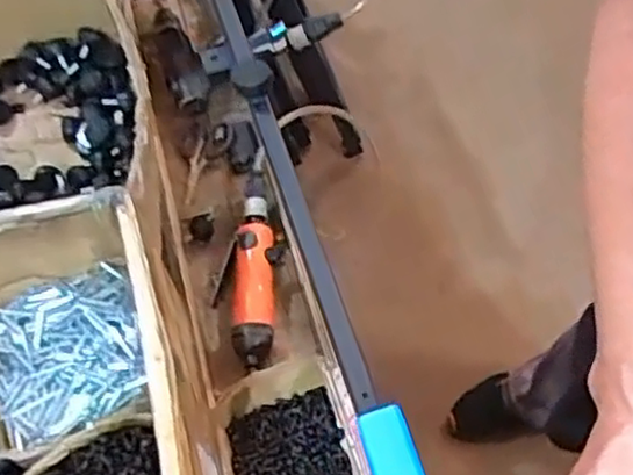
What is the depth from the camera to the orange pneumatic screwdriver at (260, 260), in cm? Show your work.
Opposite edges: (264, 155), (248, 370)
Actual size parallel to the image plane ≈ 22.9 cm
Size in pixels = √((264 - 248)² + (370 - 155)²) = 216 px
Focal length ≈ 800 px
Depth = focal length × actual size / size in pixels = 800 × 22.9 / 216 = 84.8 cm
